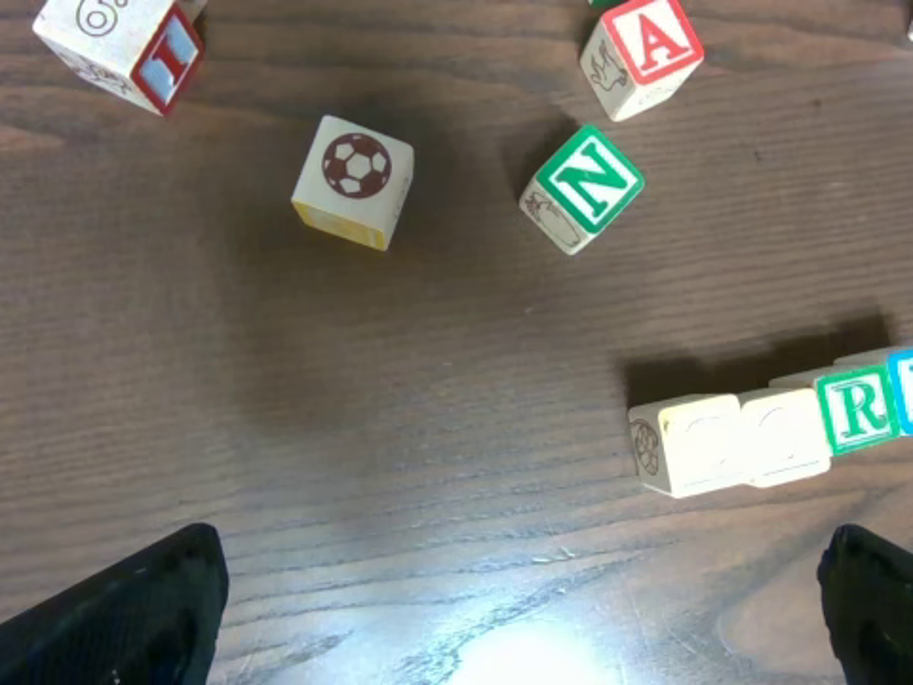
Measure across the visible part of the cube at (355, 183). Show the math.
Real size ≈ 3.2 cm
Endpoints: (305, 165), (403, 200)
Size in the image = √((403 - 305)² + (200 - 165)²) = 104 px
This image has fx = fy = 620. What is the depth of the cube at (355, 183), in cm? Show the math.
Distance = focal length · real size / size in the image = 620 · 3.2 / 104 = 19.1 cm
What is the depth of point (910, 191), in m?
0.265
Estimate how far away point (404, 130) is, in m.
0.229
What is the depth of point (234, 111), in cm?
21.9
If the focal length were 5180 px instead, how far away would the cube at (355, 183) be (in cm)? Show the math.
Distance = focal length · real size / size in the image = 5180 · 3.2 / 104 = 159.4 cm
